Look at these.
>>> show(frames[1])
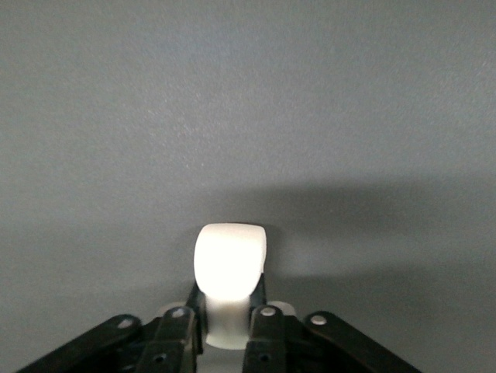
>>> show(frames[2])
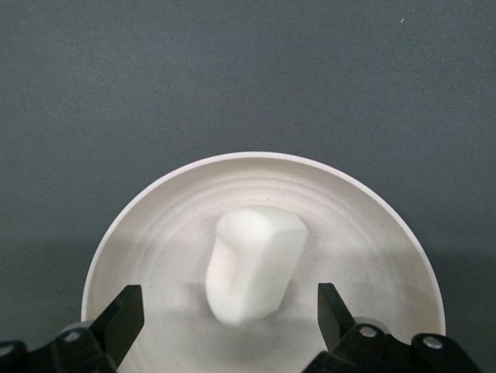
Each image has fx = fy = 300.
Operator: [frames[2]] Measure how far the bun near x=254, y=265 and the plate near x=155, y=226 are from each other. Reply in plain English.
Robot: Going straight from the bun near x=254, y=265 to the plate near x=155, y=226 covers 63mm.
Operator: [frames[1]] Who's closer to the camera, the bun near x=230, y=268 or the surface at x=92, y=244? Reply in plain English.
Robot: Between the bun near x=230, y=268 and the surface at x=92, y=244, the lens is nearest to the bun near x=230, y=268.
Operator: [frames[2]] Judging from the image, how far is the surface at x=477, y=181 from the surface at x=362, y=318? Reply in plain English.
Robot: The distance of the surface at x=477, y=181 from the surface at x=362, y=318 is about 106mm.
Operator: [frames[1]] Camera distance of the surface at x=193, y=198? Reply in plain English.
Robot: The distance from the camera to the surface at x=193, y=198 is 162mm.
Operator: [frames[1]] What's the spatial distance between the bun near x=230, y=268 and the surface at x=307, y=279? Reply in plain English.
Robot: As the crow flies, the bun near x=230, y=268 to the surface at x=307, y=279 is 52mm.
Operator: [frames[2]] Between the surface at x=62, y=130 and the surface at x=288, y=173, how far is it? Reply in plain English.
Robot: distance from the surface at x=288, y=173 to the surface at x=62, y=130 is roughly 144mm
